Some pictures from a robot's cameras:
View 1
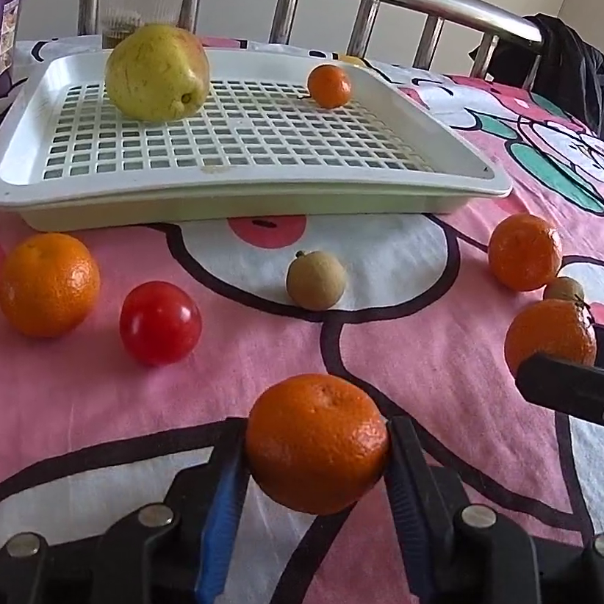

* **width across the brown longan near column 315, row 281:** 1.0 inches
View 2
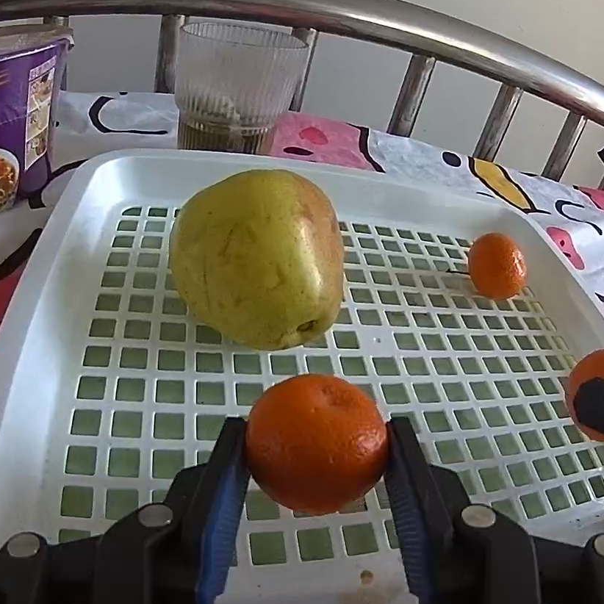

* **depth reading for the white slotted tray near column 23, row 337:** 5.3 inches
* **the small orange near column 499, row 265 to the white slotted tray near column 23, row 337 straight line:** 9.2 inches
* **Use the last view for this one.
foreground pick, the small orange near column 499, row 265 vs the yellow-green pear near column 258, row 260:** The yellow-green pear
